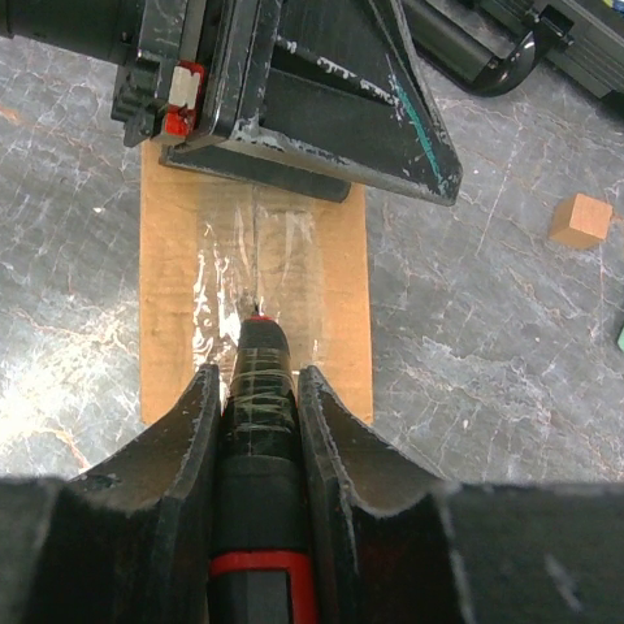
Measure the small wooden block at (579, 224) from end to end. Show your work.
Real size: about 3.3 cm
Edges: (572, 247), (589, 197)
Apparent size = sqrt((589 - 572)^2 + (247 - 197)^2) = 53 px
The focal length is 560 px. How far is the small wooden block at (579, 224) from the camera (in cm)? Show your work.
Distance = focal length * real size / apparent size = 560 * 3.3 / 53 = 34.9 cm
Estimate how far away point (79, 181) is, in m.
0.359
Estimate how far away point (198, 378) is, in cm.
13.2
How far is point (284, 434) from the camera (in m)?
0.121
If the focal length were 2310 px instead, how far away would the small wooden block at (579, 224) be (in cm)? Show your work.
Distance = focal length * real size / apparent size = 2310 * 3.3 / 53 = 143.8 cm
